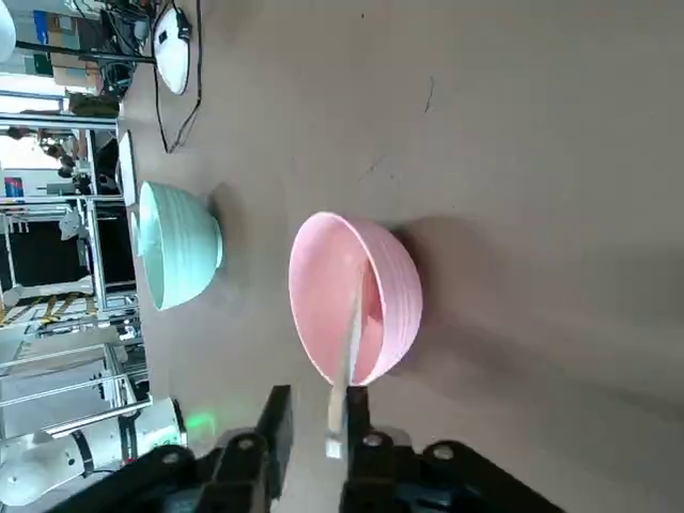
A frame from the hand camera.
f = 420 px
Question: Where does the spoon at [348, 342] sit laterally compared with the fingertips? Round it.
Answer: Right by 1cm.

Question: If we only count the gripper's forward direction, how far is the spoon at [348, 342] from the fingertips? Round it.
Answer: 8cm.

